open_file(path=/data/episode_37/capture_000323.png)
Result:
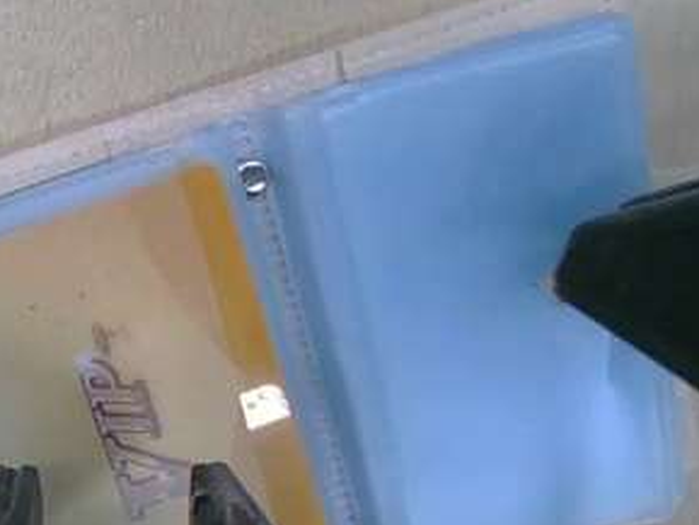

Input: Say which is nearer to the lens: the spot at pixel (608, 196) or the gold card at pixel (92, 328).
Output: The gold card at pixel (92, 328)
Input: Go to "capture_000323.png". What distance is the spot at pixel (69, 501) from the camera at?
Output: 0.160 m
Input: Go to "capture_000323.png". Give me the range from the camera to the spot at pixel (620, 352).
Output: 0.202 m
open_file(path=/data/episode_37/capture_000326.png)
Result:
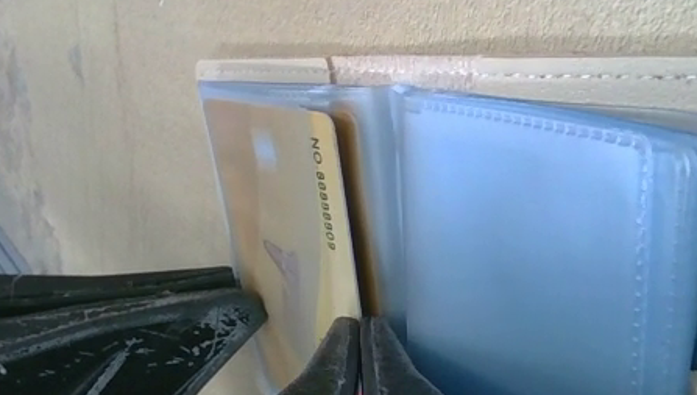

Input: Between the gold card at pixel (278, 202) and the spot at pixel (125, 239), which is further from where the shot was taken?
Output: The spot at pixel (125, 239)
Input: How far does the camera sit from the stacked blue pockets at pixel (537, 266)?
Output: 0.103 m
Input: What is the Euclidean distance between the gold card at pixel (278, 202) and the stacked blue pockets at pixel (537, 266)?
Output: 0.077 m
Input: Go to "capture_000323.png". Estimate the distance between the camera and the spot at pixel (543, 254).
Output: 0.191 m
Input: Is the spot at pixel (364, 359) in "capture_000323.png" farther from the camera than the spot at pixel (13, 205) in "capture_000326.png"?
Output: No
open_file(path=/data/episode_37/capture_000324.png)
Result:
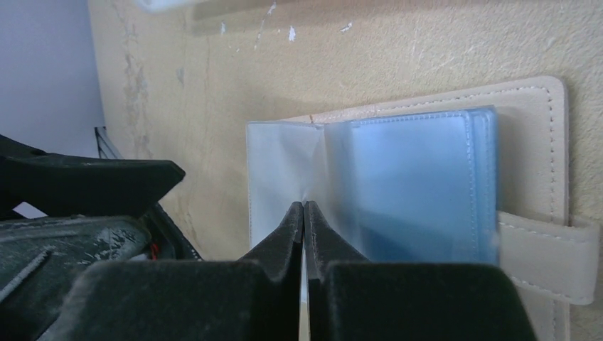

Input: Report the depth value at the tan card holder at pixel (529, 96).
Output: 0.092 m
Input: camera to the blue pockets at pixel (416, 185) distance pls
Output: 0.115 m
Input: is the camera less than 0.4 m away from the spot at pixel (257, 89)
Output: Yes
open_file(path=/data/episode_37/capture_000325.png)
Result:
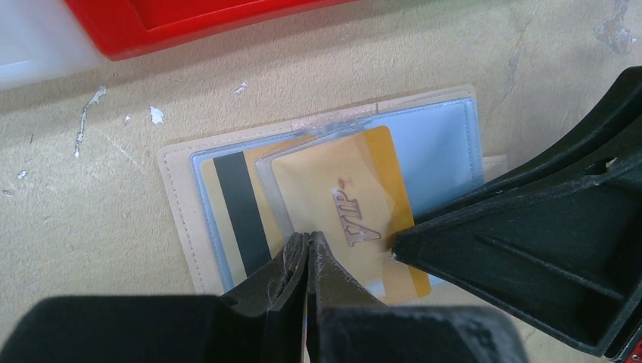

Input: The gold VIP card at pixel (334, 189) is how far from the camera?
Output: 0.150 m
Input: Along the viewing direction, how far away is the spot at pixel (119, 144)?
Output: 0.132 m
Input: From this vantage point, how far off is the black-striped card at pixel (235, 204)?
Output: 0.147 m
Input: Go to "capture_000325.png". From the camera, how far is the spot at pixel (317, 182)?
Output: 0.150 m
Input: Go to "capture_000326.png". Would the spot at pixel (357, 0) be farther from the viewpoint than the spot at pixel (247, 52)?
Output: No
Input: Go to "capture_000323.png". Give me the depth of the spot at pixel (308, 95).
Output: 0.175 m
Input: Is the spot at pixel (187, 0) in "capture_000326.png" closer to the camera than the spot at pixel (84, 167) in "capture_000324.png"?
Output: No
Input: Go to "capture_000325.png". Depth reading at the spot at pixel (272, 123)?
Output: 0.148 m
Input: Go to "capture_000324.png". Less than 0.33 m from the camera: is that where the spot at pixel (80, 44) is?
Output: No
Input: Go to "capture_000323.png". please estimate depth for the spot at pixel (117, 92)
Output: 0.166 m
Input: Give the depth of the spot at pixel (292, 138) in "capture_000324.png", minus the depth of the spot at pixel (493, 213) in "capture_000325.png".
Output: 0.030 m
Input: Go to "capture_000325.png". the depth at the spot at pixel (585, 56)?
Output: 0.198 m
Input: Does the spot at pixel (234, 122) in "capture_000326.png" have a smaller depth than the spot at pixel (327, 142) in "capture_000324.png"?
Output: No
